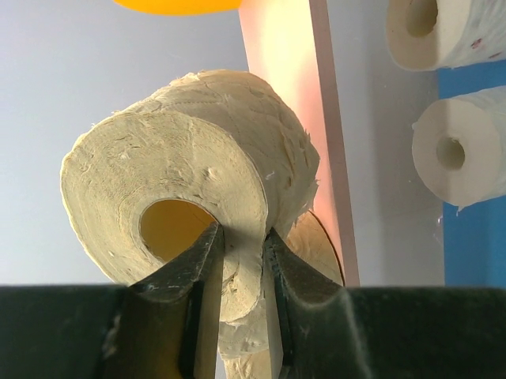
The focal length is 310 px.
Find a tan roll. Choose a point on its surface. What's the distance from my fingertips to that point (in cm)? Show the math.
Where the fingertips would meet: at (243, 230), depth ≈ 14.9 cm
Tan roll: at (213, 144), depth ≈ 11.5 cm
Forward = object depth − fingertip depth = 11.5 − 14.9 = -3.4 cm
Right of the fingertips ≈ -1.1 cm
Down from the fingertips ≈ -3.6 cm
Straight-line distance = √(forward² + right² + down²) = √((-3.4)² + (-1.1)² + (-3.6)²) = 5.1 cm
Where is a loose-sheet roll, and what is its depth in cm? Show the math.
Location: (459, 138)
Edge pixels: (459, 96), (459, 206)
Apparent span = 206 − 96 = 110 px
Actual span ≈ 10.8 cm
Distance from the camera = focal length × actual span ÷ apparent span = 310 × 10.8 ÷ 110 = 30.4 cm
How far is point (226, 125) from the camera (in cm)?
11.5
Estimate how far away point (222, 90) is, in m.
0.131
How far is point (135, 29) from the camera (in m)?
0.478
